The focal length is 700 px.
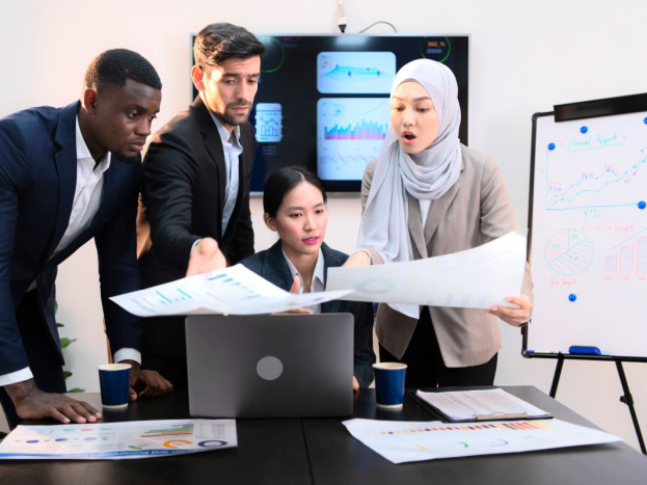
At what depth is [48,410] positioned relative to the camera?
136 centimetres

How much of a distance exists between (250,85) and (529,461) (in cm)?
117

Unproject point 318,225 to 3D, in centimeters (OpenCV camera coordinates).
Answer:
(-1, -5, 192)

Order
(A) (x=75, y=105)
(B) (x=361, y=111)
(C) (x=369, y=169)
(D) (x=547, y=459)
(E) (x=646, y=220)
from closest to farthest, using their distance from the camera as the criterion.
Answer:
(D) (x=547, y=459), (A) (x=75, y=105), (C) (x=369, y=169), (E) (x=646, y=220), (B) (x=361, y=111)

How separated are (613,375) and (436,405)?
226 centimetres

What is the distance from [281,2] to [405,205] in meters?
1.69

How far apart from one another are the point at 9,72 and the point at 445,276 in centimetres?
271

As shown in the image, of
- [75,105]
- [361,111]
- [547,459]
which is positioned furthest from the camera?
[361,111]

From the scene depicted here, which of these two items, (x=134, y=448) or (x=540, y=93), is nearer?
(x=134, y=448)

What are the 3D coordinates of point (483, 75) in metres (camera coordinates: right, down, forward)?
(0.76, -0.80, 3.36)

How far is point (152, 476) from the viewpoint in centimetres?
106

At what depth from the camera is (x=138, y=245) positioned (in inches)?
75.9

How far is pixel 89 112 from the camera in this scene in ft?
5.23

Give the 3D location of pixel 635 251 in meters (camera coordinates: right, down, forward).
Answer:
(1.23, 0.04, 2.80)

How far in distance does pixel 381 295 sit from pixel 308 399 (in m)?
0.26

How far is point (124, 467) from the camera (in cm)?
109

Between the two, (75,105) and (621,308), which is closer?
(75,105)

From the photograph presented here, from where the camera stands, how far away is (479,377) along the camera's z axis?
1.94m

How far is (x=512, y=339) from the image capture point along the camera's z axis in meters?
3.36

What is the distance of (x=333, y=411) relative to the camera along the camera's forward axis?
1.39m

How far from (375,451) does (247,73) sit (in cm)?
106

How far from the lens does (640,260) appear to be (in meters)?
2.79

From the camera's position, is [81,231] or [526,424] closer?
[526,424]
